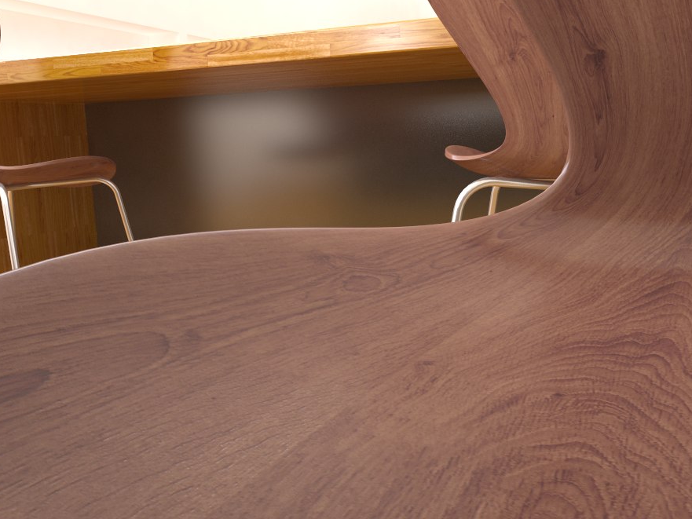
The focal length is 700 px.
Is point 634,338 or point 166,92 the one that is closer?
point 634,338

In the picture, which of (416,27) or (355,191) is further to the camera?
(355,191)

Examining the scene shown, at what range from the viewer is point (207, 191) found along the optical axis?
7.11 ft

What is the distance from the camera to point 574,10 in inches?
9.9

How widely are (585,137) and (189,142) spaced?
2.01 metres

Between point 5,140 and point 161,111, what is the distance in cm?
46

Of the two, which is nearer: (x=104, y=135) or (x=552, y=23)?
(x=552, y=23)

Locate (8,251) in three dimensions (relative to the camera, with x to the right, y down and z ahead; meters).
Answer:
(-0.98, -0.02, 2.01)

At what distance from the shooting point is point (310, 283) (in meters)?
0.21

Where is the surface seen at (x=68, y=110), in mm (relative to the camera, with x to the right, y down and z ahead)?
(-886, -477, 2210)

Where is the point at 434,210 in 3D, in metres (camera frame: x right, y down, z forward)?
(0.24, -0.14, 1.92)

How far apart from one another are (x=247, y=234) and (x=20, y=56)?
354 cm

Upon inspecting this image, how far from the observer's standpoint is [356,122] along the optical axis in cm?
195

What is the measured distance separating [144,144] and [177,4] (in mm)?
2192

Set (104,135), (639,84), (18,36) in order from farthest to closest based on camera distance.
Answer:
(18,36) > (104,135) > (639,84)

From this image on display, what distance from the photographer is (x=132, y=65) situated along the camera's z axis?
1.33 meters

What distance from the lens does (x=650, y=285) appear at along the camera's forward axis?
23 centimetres

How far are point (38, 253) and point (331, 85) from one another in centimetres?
103

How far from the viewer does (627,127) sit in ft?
0.81

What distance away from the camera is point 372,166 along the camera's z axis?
1957mm

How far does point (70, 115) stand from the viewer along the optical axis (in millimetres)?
2218

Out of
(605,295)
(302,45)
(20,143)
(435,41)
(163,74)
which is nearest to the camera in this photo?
(605,295)

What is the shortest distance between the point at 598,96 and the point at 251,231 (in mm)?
134
